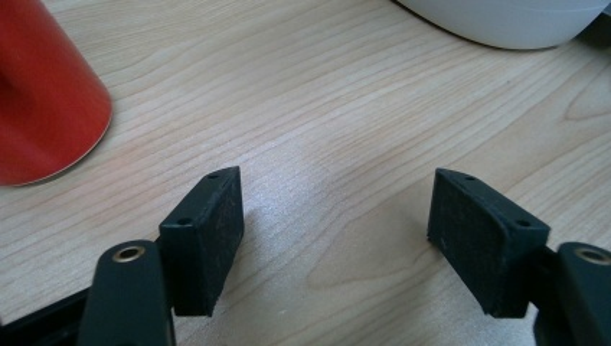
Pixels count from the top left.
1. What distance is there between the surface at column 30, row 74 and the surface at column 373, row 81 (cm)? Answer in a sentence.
The distance from the surface at column 30, row 74 to the surface at column 373, row 81 is 12.3 centimetres.
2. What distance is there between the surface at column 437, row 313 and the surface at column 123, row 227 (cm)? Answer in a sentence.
The distance from the surface at column 437, row 313 to the surface at column 123, row 227 is 10.4 centimetres.
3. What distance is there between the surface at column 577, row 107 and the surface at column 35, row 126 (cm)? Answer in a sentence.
The distance from the surface at column 577, row 107 to the surface at column 35, row 126 is 20.8 centimetres.
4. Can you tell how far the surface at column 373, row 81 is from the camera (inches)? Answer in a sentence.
In this image, the depth of the surface at column 373, row 81 is roughly 5.6 inches.
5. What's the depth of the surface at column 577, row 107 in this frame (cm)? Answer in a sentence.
The surface at column 577, row 107 sits 13.5 centimetres from the camera.
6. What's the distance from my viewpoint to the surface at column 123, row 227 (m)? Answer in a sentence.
The surface at column 123, row 227 sits 0.105 metres from the camera.
